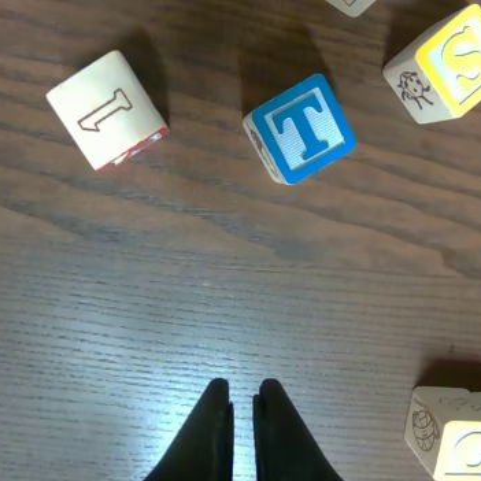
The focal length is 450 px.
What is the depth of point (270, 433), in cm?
6.9
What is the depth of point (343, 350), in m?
0.21
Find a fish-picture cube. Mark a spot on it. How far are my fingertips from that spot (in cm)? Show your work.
Where the fingertips would meet: pixel (235, 405), depth ≈ 9.5 cm
Fish-picture cube: pixel (446, 73), depth ≈ 16.1 cm
Ahead = object depth - fingertip depth = 16.1 - 9.5 = 6.6 cm
Right of the fingertips ≈ 7.6 cm
Down from the fingertips ≈ -9.7 cm
Straight-line distance = √(ahead² + right² + down²) = √(6.6² + 7.6² + (-9.7)²) = 14.0 cm
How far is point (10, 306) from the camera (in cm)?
19.2
